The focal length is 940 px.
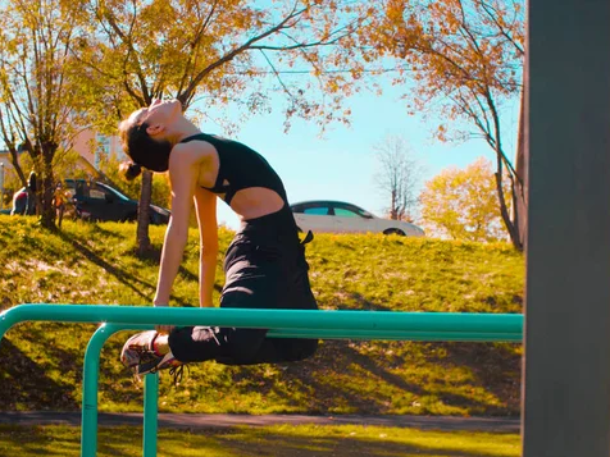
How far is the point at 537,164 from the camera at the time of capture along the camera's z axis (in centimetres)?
94

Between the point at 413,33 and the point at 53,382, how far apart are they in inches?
313

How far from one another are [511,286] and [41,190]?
754 centimetres

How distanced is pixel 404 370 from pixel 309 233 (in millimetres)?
8663

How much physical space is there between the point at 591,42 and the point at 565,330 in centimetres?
29

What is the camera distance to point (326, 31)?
15434 mm

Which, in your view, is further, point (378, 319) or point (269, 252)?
point (269, 252)

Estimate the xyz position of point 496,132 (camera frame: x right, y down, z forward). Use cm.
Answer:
(302, -151, 1473)

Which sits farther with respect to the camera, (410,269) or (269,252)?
(410,269)

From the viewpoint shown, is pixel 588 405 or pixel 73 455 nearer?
pixel 588 405

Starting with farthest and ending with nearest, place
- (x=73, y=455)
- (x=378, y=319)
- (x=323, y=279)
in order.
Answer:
(x=323, y=279) > (x=73, y=455) > (x=378, y=319)

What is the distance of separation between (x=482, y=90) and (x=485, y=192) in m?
20.0

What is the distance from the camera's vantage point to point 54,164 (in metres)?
14.7

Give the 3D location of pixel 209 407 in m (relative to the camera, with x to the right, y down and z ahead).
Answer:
(-1.00, 1.88, 9.87)

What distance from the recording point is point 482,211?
33.9 m

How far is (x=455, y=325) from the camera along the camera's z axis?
175 centimetres

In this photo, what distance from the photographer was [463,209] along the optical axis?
35.0 metres

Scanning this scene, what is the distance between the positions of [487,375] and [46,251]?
6846 millimetres

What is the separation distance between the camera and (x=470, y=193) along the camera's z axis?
3476 centimetres

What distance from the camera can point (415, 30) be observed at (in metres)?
15.0

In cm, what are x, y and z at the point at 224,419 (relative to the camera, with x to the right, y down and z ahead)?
(-77, 184, 904)

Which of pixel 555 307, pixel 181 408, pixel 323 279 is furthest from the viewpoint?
pixel 323 279

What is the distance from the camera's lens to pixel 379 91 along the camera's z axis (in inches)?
600
